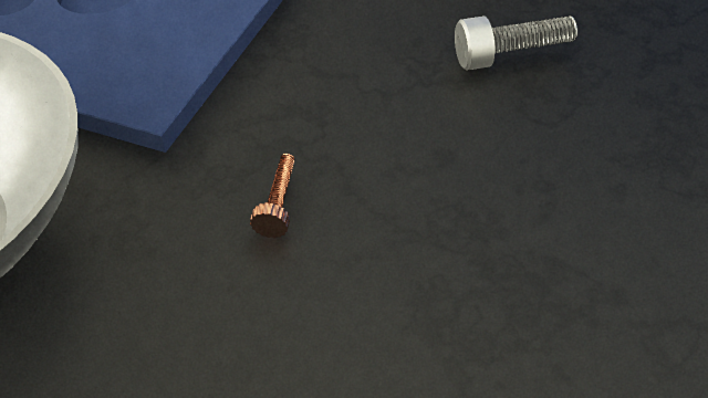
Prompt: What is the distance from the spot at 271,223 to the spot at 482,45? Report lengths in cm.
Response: Approx. 12.8 cm.

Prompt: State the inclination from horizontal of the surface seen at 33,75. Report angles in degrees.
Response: Approx. 66 degrees.

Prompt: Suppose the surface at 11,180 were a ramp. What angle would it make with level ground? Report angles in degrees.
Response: Approx. 38 degrees.

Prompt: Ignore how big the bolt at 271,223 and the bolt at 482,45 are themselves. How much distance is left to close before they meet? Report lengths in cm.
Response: Approx. 9.3 cm.

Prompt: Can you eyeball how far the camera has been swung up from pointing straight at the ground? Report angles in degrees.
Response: Approx. 42 degrees.

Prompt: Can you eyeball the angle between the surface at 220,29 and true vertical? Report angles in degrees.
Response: Approx. 90 degrees.

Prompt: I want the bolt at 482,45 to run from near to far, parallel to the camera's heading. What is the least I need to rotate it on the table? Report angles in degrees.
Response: Approx. 79 degrees.

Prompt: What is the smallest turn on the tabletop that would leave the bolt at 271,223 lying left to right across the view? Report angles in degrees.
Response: Approx. 81 degrees.

